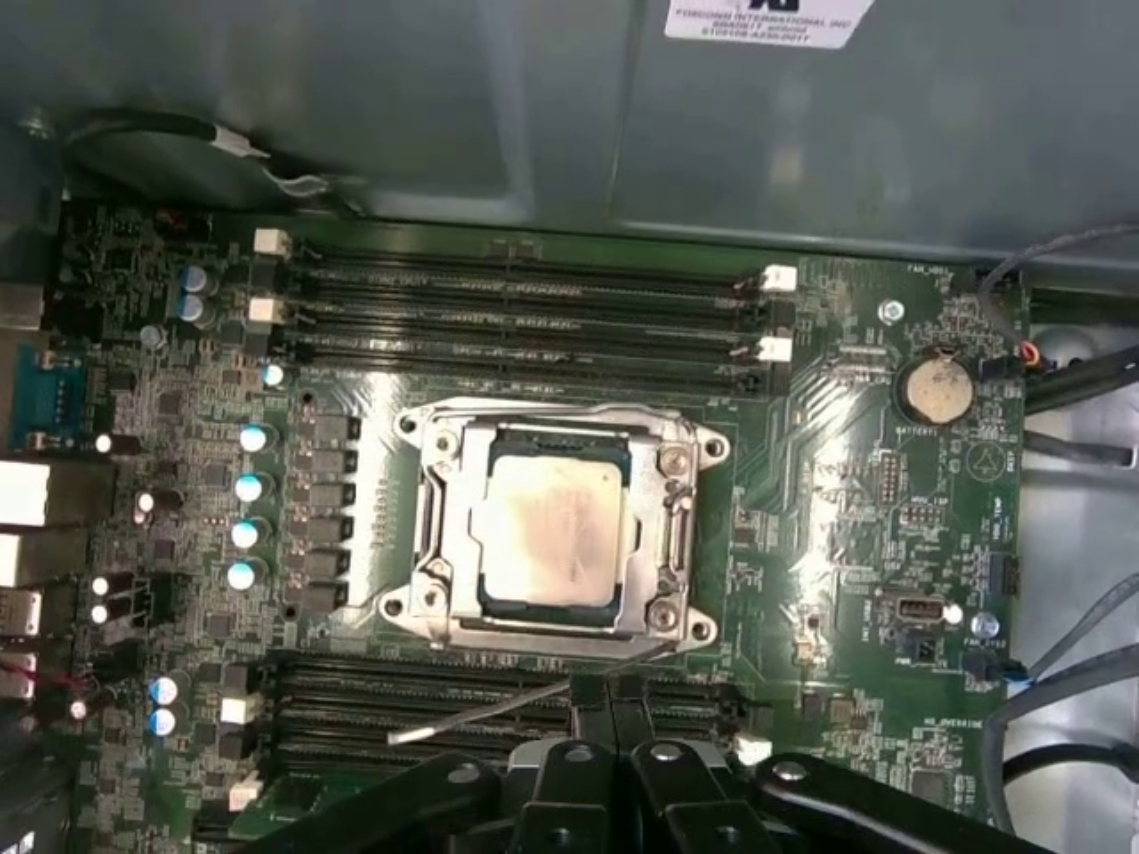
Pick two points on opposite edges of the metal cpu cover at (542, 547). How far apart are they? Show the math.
Real span ≈ 7.5 cm
Endpoints: (535, 653), (552, 404)
Apparent span = √((552 - 535)² + (653 - 404)²) = 250 px
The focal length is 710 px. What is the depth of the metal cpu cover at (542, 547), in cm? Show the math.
Depth = focal length × real span / apparent span = 710 × 7.5 / 250 = 21.3 cm
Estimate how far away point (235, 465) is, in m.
0.216
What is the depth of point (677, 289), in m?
0.215
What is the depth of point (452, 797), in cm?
9.9
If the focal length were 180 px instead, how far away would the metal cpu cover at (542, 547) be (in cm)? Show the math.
Depth = focal length × real span / apparent span = 180 × 7.5 / 250 = 5.4 cm
